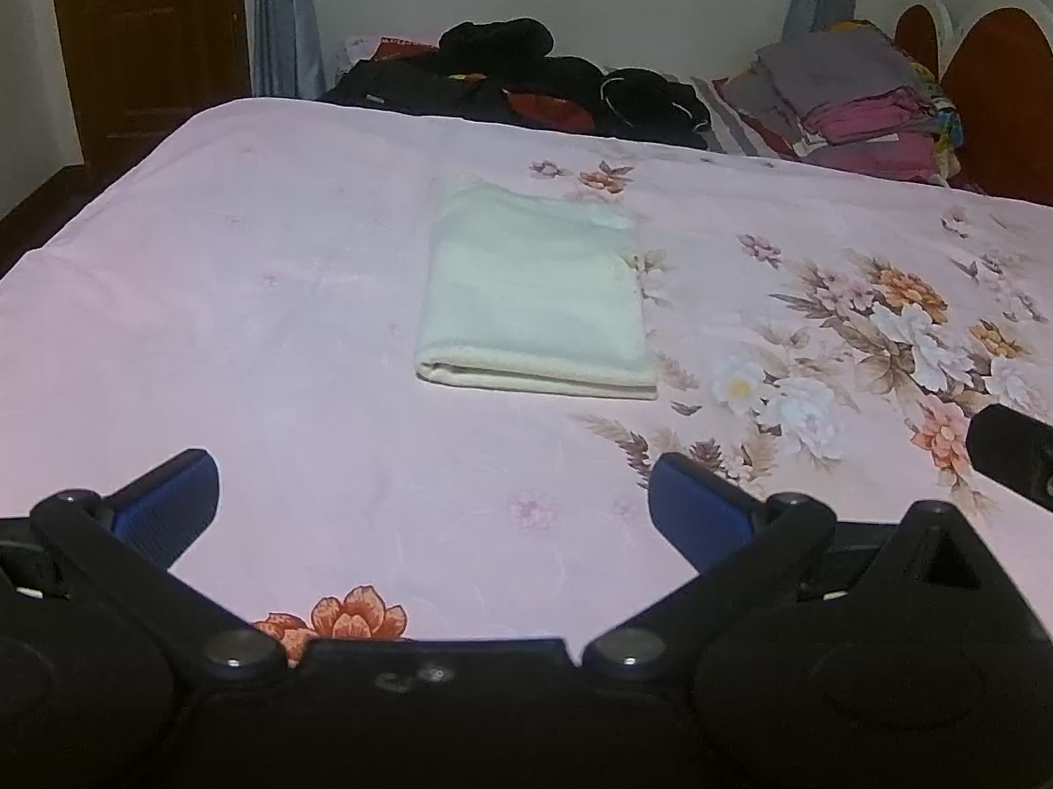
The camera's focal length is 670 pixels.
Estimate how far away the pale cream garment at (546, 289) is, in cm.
57.1
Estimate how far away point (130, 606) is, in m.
0.066
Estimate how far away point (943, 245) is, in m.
0.712
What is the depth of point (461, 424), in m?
0.459
